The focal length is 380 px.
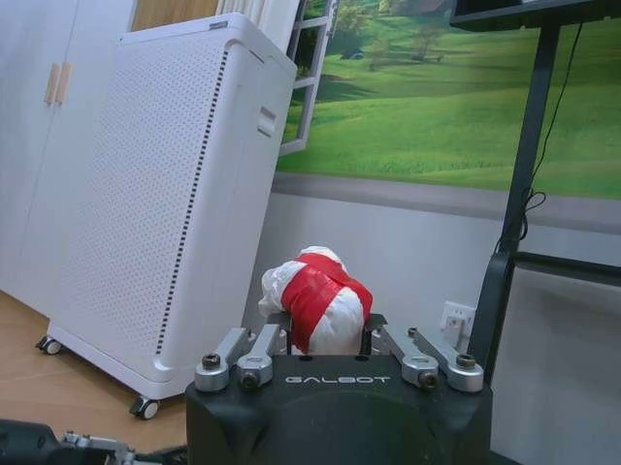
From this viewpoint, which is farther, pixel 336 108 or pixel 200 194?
pixel 336 108

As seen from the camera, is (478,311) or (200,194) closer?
(478,311)

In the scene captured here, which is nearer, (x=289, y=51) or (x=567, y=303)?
(x=567, y=303)

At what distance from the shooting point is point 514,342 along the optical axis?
3.324ft

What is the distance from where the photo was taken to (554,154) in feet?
3.35

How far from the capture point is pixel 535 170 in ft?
3.39

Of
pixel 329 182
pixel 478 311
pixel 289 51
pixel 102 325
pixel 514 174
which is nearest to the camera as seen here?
pixel 478 311

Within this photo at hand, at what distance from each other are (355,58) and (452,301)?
3.038 ft

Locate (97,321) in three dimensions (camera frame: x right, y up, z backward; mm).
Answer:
(-600, -247, -1092)

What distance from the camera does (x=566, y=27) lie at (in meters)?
1.03

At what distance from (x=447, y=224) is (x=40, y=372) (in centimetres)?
126.3

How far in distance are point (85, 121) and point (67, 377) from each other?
2.875 feet

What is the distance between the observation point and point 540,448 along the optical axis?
37.48 inches

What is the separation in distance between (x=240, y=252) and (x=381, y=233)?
46.6cm

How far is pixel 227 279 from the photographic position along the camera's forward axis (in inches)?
42.96

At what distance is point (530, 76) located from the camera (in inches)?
42.42

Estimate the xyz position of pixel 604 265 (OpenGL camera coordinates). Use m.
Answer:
(0.551, -0.056, -0.696)

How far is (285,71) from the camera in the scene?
115.3cm

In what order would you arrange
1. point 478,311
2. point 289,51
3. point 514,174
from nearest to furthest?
point 478,311
point 514,174
point 289,51

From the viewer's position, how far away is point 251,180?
3.625ft

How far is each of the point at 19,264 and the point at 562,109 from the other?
193.4 centimetres

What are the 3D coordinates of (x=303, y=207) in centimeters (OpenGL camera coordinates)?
(-0.8, 10.5, -142.6)

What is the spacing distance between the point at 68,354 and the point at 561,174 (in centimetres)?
157.9
